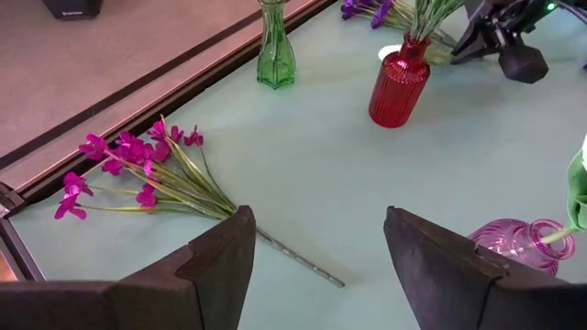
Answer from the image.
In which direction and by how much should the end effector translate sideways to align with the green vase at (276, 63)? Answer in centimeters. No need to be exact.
4 centimeters left
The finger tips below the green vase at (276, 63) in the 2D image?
yes
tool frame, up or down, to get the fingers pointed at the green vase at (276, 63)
up
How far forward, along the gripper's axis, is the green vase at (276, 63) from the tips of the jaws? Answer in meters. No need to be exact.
0.36 meters
